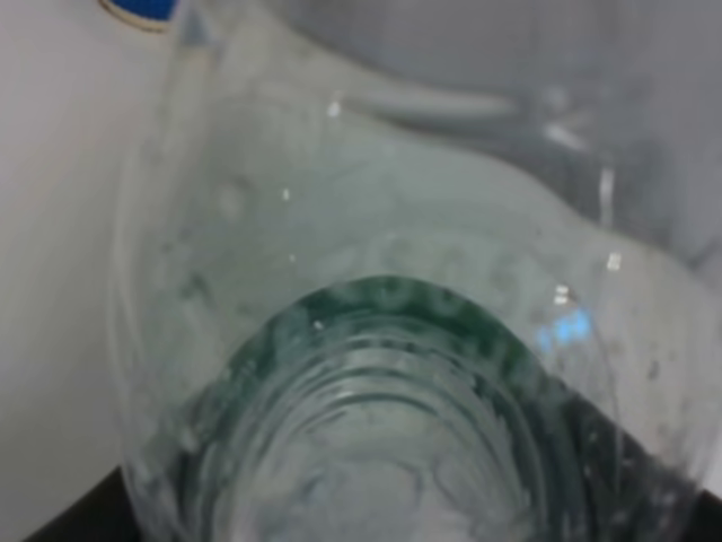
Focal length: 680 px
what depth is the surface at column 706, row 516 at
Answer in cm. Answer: 9.3 cm
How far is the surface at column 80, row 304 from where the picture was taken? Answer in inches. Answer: 9.1 in
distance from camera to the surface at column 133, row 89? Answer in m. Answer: 0.288 m
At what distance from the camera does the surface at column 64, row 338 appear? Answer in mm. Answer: 222 mm
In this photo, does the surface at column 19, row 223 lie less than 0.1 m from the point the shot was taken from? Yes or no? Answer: No
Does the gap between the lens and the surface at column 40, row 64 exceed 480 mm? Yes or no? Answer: No
